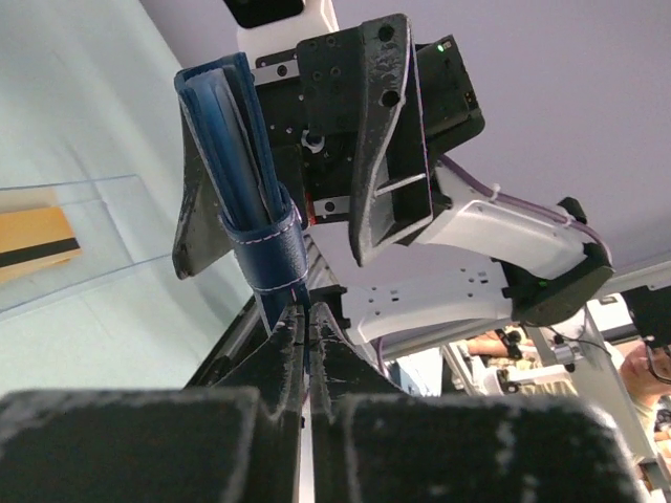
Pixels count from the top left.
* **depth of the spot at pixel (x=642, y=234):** 766 mm
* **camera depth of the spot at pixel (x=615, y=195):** 745 mm
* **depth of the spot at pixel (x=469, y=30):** 680 mm
